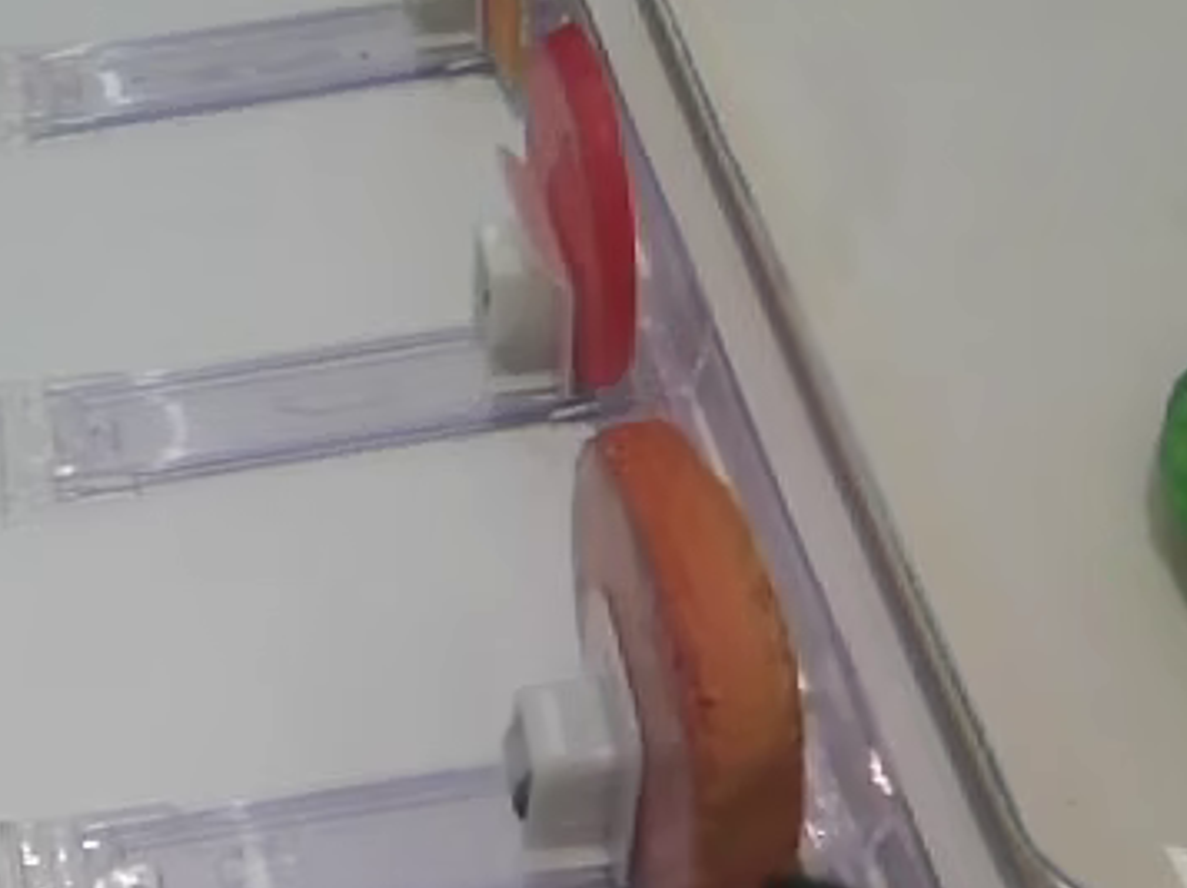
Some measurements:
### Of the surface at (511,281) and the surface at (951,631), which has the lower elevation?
Of the surface at (511,281) and the surface at (951,631), the surface at (951,631) is lower.

